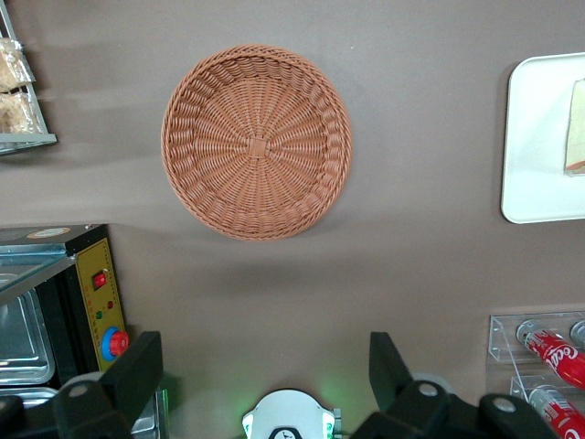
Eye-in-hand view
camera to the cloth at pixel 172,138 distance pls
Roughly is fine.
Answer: This photo doesn't show any cloth.
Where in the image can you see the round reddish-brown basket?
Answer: 257,141
